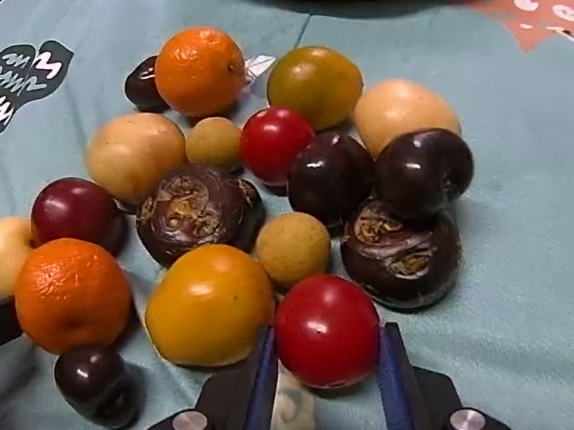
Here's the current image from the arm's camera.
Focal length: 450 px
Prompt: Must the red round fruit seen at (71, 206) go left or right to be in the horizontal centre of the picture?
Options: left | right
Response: right

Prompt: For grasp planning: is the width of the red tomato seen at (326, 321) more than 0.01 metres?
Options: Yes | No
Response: Yes

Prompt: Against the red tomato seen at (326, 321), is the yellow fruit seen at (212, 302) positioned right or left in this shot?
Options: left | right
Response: left

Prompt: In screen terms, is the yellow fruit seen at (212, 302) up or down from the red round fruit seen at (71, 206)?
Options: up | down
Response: down

